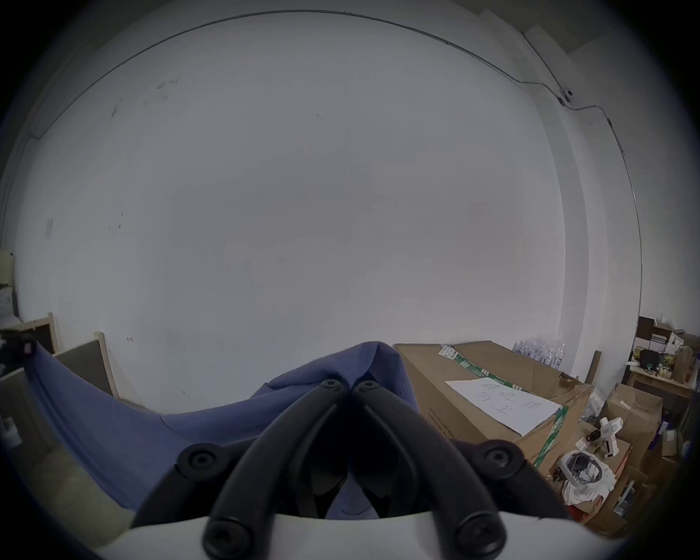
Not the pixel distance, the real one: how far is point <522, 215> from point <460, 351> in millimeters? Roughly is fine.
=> Approx. 892 mm.
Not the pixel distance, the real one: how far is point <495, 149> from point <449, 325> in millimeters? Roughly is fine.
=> Approx. 1041 mm.
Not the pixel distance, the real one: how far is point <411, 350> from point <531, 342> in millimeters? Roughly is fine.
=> Approx. 974 mm.
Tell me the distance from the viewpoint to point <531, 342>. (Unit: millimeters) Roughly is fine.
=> Approx. 1014 mm.
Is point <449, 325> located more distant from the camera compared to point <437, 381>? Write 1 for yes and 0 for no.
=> 1
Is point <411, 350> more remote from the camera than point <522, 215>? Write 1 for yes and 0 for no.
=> 0
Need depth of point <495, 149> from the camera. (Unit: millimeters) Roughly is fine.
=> Approx. 896 mm.
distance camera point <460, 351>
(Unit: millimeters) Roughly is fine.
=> Approx. 783 mm.
